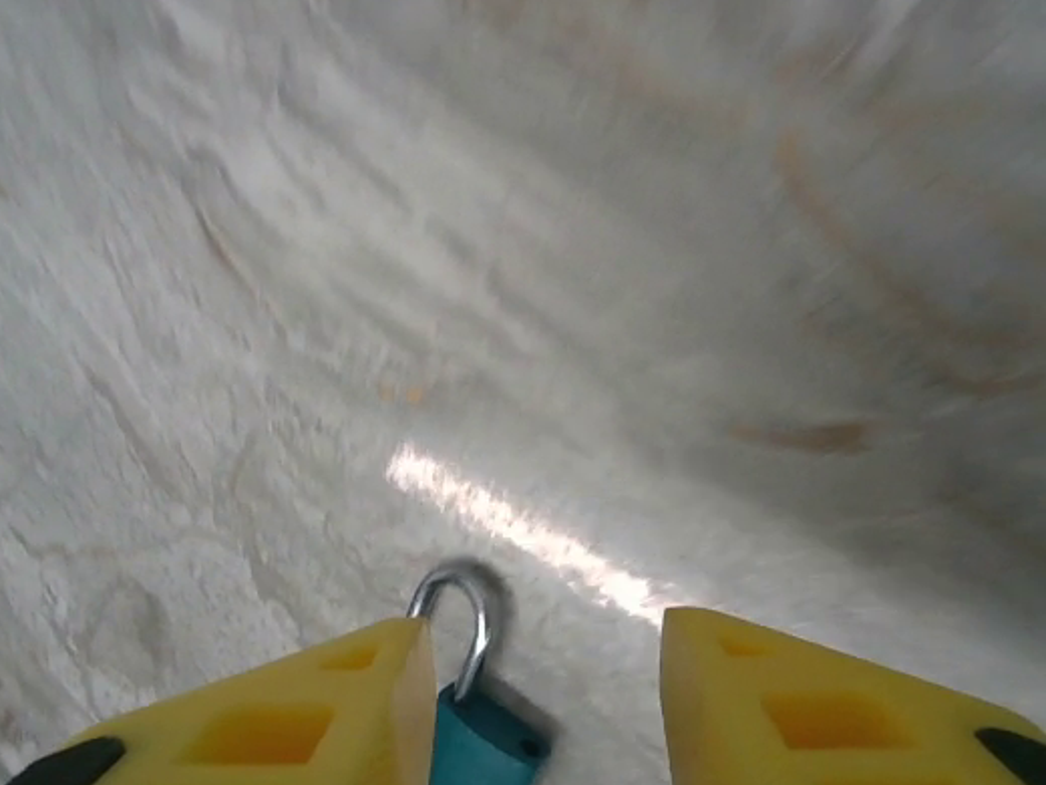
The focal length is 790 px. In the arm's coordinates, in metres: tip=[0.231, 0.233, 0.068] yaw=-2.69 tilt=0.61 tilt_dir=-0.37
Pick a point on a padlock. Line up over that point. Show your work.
Padlock: at (479, 755)
Where the gripper would land: (674, 545)
Offset right in the picture ≈ -0.037 m
Offset up in the picture ≈ -0.042 m
Picture right, in the arm's axes = (cos(yaw), sin(yaw)) = (cos(-2.69), sin(-2.69)) = (-0.900, -0.436)
Picture up, in the arm's axes = (-sin(yaw), cos(yaw)) = (0.436, -0.900)
Move = offset right × picture right + offset up × picture up = -0.037 × (-0.900, -0.436) + (-0.042) × (0.436, -0.900) = (0.015, 0.054) m
New position = tip + move = (0.231, 0.233) + (0.015, 0.054) = (0.246, 0.287) m
Length of the move = √(0.015² + 0.054²) = 0.056 m
Already lined up (within 0.02 m)? 0.056 ≥ 0.02, so no
